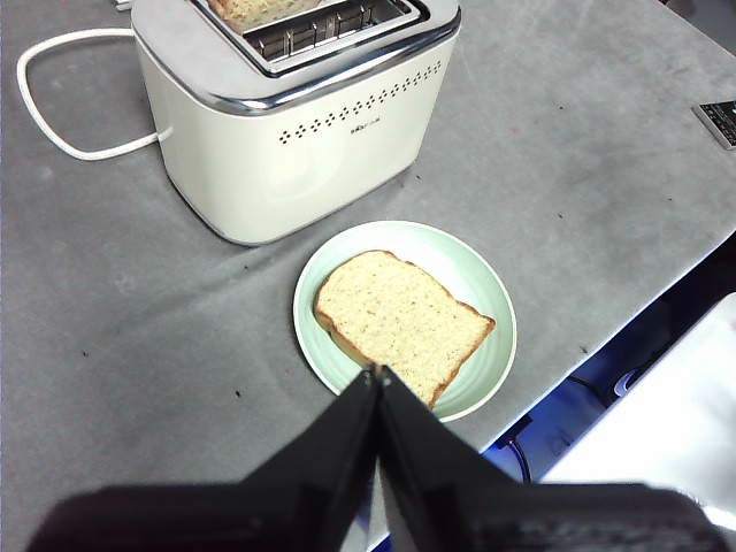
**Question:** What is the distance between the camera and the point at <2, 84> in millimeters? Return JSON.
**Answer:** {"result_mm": 550}

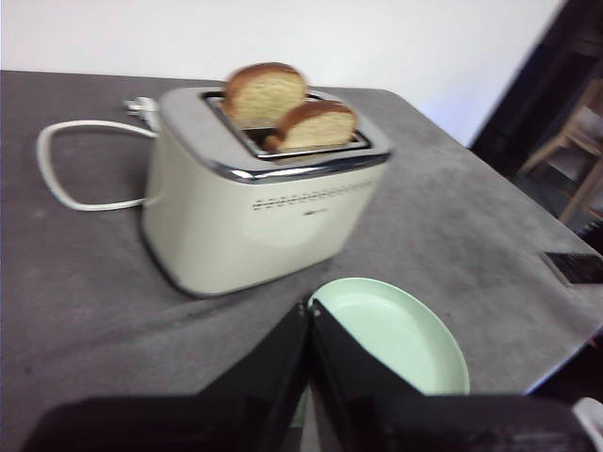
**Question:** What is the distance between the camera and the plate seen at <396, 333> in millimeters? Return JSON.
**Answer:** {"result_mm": 521}

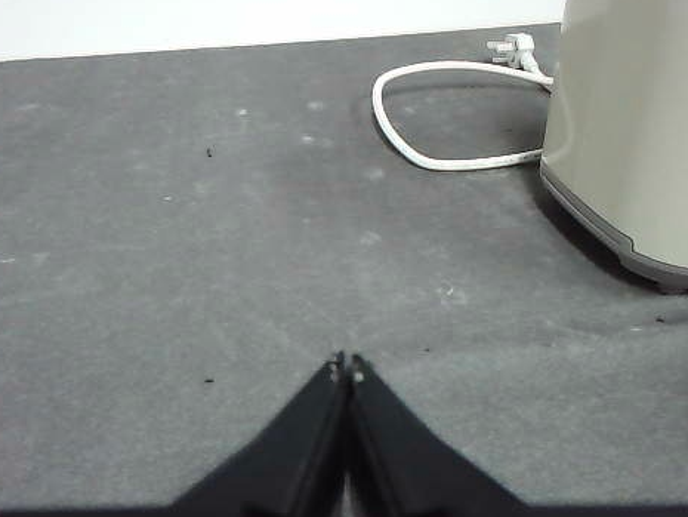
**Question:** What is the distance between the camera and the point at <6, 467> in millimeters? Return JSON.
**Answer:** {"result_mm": 270}

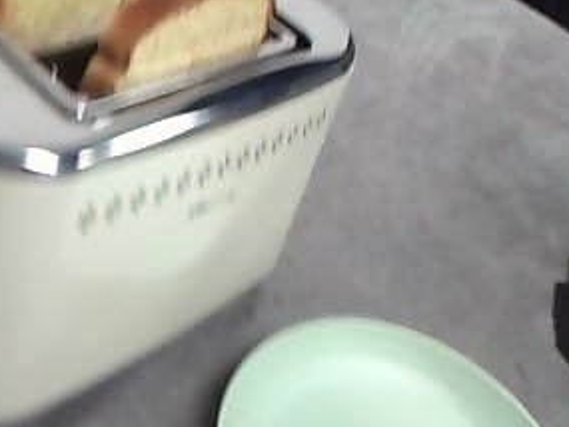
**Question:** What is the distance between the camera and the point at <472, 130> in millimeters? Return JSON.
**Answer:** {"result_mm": 822}

